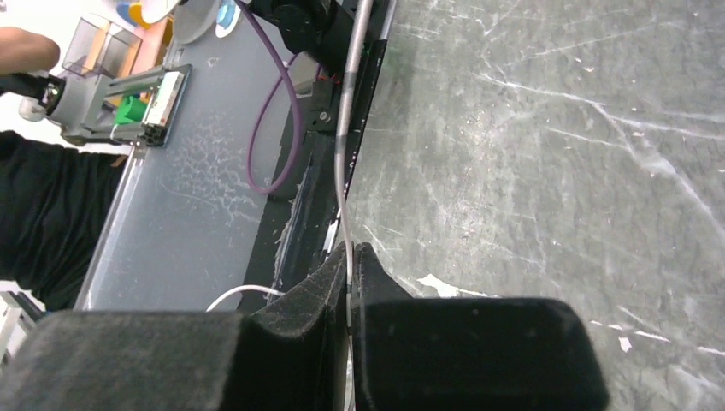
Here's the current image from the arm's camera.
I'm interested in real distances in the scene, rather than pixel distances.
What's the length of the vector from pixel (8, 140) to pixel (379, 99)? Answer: 1033 mm
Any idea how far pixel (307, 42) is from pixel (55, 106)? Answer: 775 mm
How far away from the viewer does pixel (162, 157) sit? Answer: 658 mm
